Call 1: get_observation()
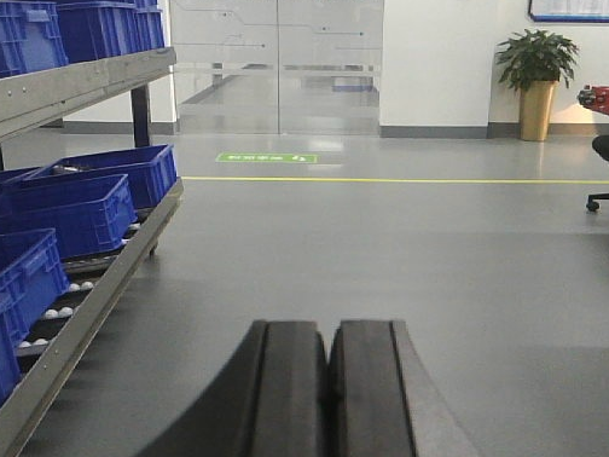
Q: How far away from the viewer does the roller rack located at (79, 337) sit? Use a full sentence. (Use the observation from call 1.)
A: The image puts the roller rack located at (79, 337) at a depth of 1.33 m.
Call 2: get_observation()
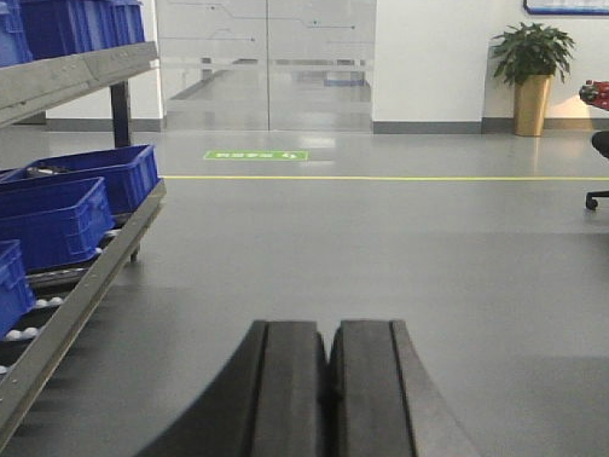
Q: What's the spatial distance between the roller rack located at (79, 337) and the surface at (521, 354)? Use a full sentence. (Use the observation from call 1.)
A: The segment joining the roller rack located at (79, 337) and the surface at (521, 354) has a length of 1.33 m.
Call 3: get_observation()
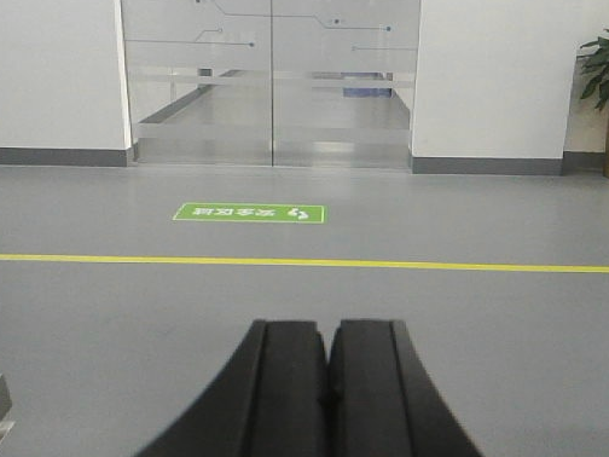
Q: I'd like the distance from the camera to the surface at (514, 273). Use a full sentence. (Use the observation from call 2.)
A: The depth at the surface at (514, 273) is 2.42 m.
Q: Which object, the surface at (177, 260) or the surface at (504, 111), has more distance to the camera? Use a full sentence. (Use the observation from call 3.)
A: Between the surface at (177, 260) and the surface at (504, 111), the object deeper in the scene is the surface at (504, 111).
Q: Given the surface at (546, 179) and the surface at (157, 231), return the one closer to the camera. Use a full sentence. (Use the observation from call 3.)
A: Comparing the surface at (546, 179) and the surface at (157, 231), the smaller distance from the camera belongs to the surface at (157, 231).
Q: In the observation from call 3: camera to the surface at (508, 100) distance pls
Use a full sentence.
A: Along the camera's viewing axis, the surface at (508, 100) is 3.60 m out.
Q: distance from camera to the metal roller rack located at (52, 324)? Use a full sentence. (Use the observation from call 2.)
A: The metal roller rack located at (52, 324) has a depth from the camera of 1.26 m.
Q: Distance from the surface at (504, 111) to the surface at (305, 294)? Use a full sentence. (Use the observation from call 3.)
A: The actual distance between the surface at (305, 294) and the surface at (504, 111) is close to 2.13 m.
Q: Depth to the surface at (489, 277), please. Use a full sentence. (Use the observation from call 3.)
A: The surface at (489, 277) sits 2.33 m from the camera.
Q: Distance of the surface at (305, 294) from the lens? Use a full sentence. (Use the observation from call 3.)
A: Looking through the camera, the surface at (305, 294) is about 2.18 m away.
